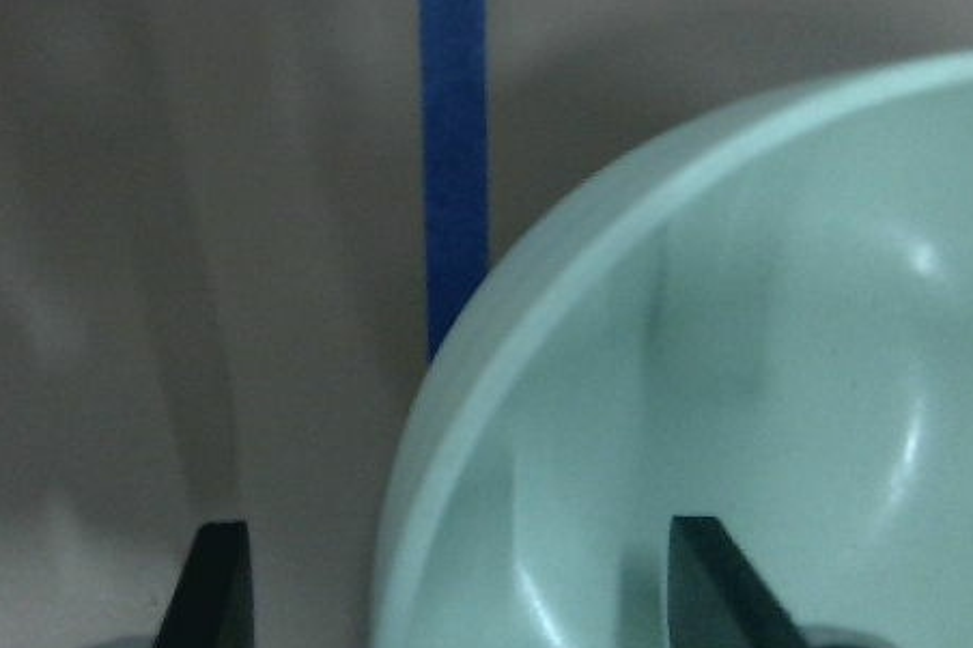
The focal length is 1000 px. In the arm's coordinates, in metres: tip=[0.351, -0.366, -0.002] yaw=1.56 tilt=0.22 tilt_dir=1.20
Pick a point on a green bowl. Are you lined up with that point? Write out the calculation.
Green bowl: pixel (784, 328)
Where the gripper would land: (457, 566)
Error right in the picture ~ 0.054 m
Error up in the picture ~ 0.037 m
Picture right, in the arm's axes = (cos(yaw), sin(yaw)) = (cos(1.56), sin(1.56)) = (0.011, 1.000)
Picture up, in the arm's axes = (-sin(yaw), cos(yaw)) = (-1.000, 0.011)
Move = error right * picture right + error up * picture up = 0.054 * (0.011, 1.000) + 0.037 * (-1.000, 0.011) = (-0.036, 0.054) m
New position = tip + move = (0.351, -0.366) + (-0.036, 0.054) = (0.315, -0.312) m
Length of the move = sqrt((-0.036)**2 + 0.054**2) = 0.065 m
Lined up (within 0.02 m)? 0.065 >= 0.02, so no
